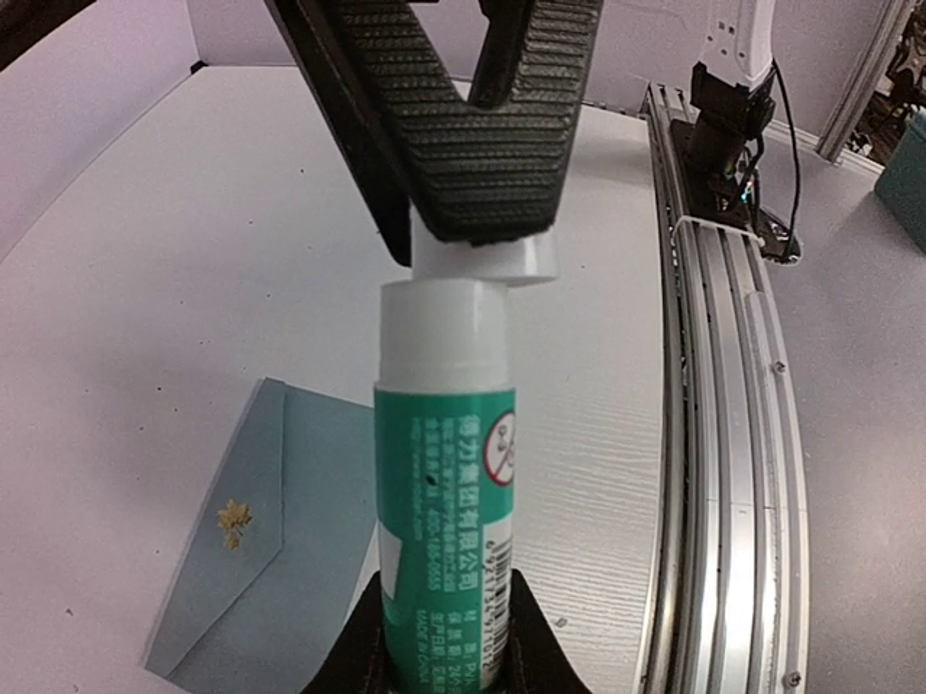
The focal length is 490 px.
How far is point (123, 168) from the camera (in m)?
0.50
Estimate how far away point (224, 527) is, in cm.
27.6
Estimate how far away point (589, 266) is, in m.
0.42
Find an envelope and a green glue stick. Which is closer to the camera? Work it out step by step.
Envelope: pixel (255, 613), depth ≈ 24.6 cm
Green glue stick: pixel (444, 396), depth ≈ 6.0 cm
Compare the depths: 6.0 < 24.6
Answer: green glue stick
